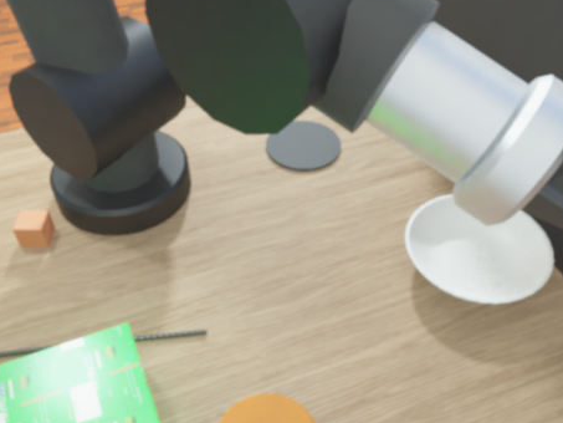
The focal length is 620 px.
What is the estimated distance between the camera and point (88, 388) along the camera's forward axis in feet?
1.391

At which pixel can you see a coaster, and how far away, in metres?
(303, 146), 0.700 metres

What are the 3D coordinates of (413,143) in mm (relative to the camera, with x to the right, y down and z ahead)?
(69, -35, 324)

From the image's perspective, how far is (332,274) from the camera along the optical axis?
575 mm

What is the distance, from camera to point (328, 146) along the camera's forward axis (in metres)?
0.700

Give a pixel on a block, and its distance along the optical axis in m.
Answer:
(34, 228), 0.581 m

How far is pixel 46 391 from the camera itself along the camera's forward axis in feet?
1.387

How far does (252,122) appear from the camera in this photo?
333mm

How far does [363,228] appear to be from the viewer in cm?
61.6

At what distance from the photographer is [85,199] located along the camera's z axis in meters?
0.595

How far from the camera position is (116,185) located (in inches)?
23.51
